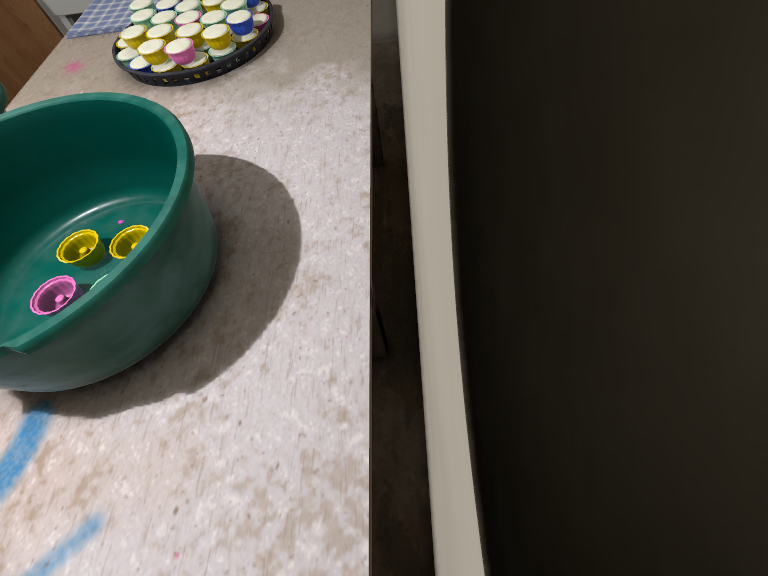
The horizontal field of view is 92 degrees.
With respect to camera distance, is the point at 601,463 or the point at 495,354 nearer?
the point at 601,463

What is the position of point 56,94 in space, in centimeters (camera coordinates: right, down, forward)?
(-71.8, -42.4, 81.7)

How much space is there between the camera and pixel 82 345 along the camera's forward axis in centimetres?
36.6

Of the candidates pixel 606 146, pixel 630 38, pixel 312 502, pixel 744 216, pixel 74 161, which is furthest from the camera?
pixel 74 161

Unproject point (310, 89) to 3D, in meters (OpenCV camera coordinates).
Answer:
(-0.143, -0.385, 0.724)

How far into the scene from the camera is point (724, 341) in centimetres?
12.5

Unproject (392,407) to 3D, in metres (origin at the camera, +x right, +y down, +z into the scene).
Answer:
(0.026, 0.364, 1.136)

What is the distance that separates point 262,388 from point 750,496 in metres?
0.41

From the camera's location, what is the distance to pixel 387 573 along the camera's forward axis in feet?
3.06

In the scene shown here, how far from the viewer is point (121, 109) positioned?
498mm

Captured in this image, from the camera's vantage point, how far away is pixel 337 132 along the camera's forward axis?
2.128 ft

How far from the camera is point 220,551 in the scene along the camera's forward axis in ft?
1.15

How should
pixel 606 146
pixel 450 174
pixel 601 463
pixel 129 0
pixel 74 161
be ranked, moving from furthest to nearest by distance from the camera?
pixel 129 0 > pixel 450 174 > pixel 74 161 > pixel 601 463 > pixel 606 146

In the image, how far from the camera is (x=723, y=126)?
0.393 ft

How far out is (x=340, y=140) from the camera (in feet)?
2.09

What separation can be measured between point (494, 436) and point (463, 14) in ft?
2.10

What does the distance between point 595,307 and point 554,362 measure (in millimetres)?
85

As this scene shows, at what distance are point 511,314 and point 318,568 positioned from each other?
1.005 ft

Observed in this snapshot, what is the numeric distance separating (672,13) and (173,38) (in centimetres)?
95.3

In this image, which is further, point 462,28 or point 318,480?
point 462,28

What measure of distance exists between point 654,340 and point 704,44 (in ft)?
0.36

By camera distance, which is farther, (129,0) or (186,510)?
(129,0)

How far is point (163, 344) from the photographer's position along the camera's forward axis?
0.47 meters
